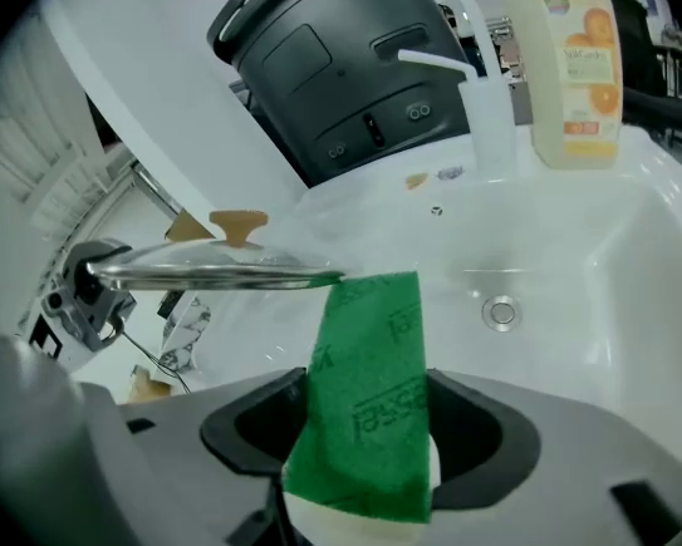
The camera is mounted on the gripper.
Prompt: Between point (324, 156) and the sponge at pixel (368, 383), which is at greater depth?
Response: point (324, 156)

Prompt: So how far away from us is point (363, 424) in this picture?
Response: 88 mm

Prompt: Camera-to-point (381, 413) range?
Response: 89 mm

